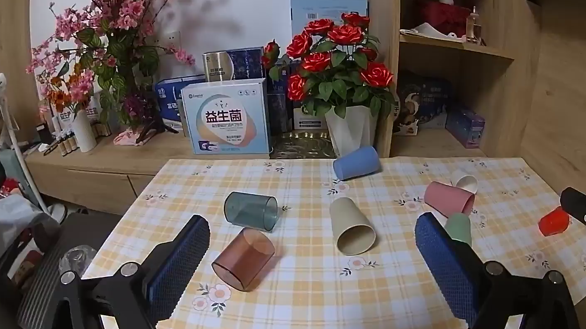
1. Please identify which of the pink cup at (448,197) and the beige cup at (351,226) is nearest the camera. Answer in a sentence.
Between the pink cup at (448,197) and the beige cup at (351,226), the lens is nearest to the beige cup.
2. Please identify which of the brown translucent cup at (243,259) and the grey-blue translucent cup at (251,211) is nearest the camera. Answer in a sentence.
Between the brown translucent cup at (243,259) and the grey-blue translucent cup at (251,211), the lens is nearest to the brown translucent cup.
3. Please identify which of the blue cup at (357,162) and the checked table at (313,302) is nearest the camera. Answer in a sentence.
Between the blue cup at (357,162) and the checked table at (313,302), the lens is nearest to the checked table.
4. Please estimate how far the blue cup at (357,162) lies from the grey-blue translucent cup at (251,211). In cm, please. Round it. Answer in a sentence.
Measured in 3D, the distance from the blue cup at (357,162) to the grey-blue translucent cup at (251,211) is 29cm.
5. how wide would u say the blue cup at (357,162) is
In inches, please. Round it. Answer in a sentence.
Width-wise, the blue cup at (357,162) comes in at 3in.
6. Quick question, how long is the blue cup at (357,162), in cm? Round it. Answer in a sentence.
Measured end to end, the blue cup at (357,162) is approximately 12cm.
